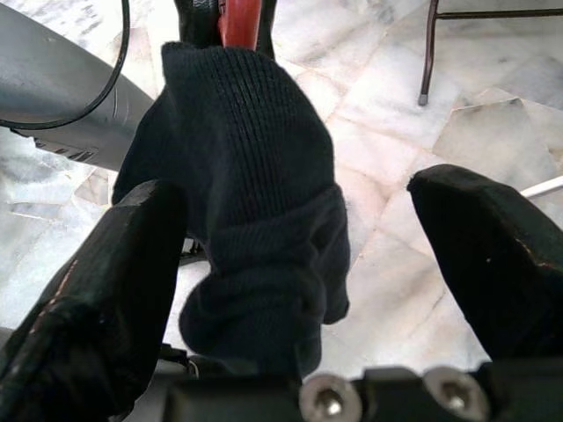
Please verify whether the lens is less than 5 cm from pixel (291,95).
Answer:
no
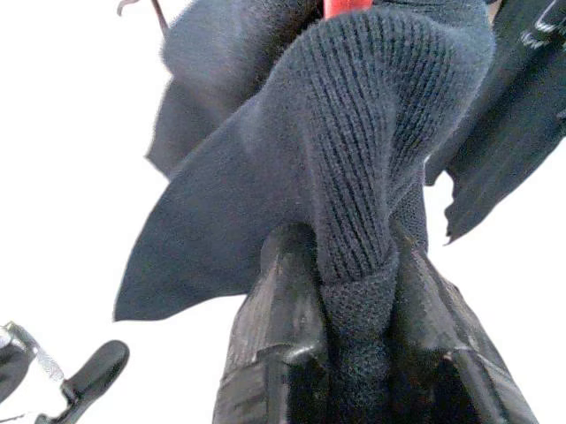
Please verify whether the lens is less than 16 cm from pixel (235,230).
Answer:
yes
